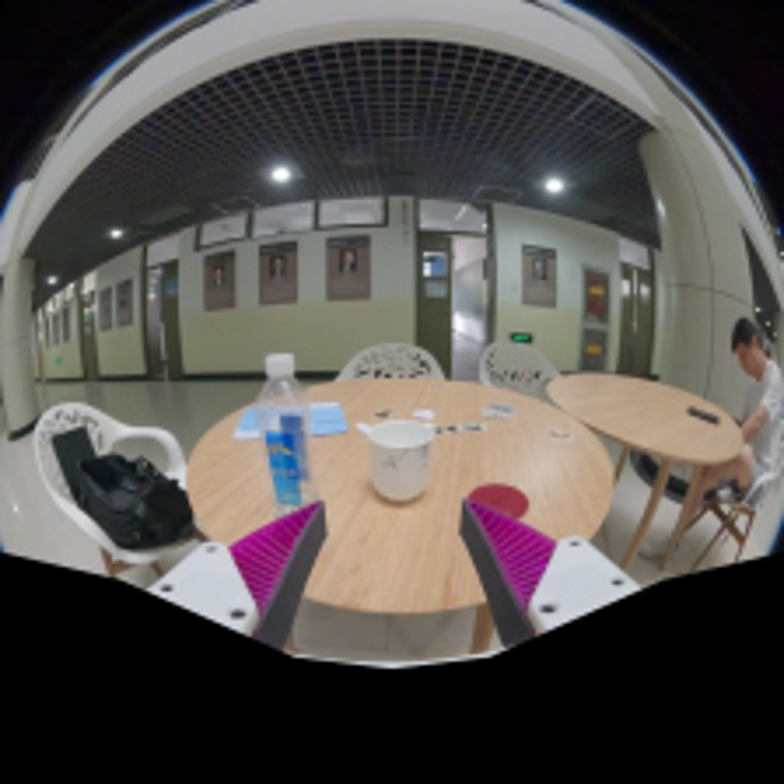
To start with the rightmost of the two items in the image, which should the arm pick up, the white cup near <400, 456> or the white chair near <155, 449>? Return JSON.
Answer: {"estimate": "the white cup"}
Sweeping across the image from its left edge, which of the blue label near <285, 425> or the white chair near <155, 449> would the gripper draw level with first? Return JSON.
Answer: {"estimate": "the white chair"}
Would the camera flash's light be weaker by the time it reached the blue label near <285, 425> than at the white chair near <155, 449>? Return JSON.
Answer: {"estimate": "no"}
